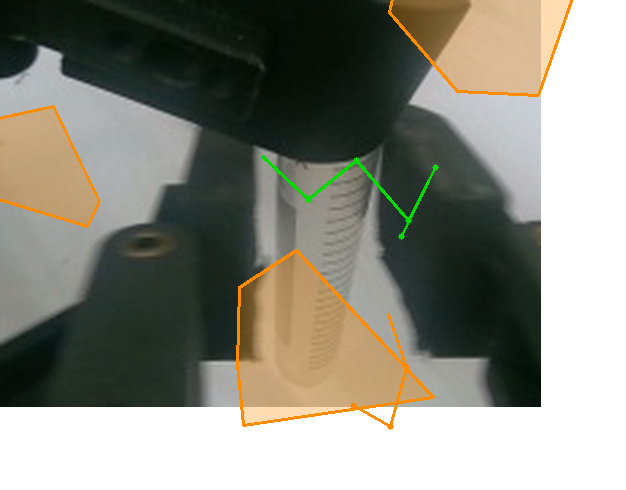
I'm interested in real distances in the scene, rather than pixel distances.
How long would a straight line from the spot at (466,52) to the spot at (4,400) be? 9.9 in.
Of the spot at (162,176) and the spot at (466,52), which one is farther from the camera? The spot at (466,52).
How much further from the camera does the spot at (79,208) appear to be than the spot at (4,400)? 6.4 in.
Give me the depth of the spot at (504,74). 10.1 in.
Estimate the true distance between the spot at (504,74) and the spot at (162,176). 6.2 in.
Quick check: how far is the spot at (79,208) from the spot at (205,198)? 6.2 in.
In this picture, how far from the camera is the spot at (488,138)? 9.2 in.
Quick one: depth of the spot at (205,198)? 3.0 in.
